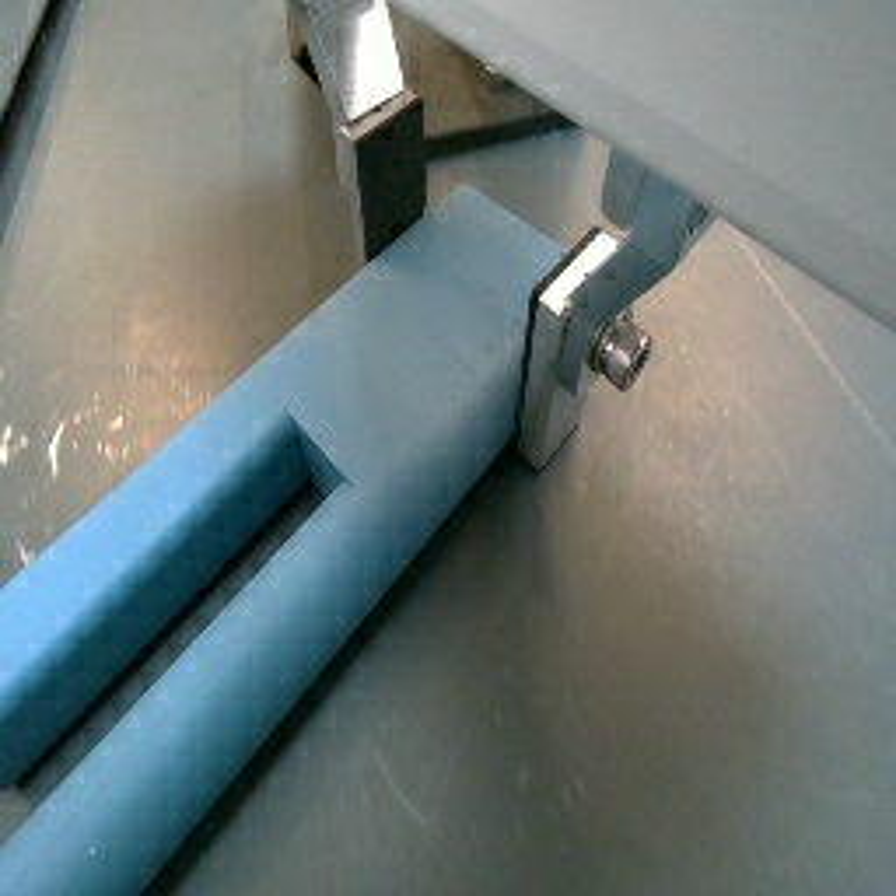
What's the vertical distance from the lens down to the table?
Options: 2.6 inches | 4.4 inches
4.4 inches
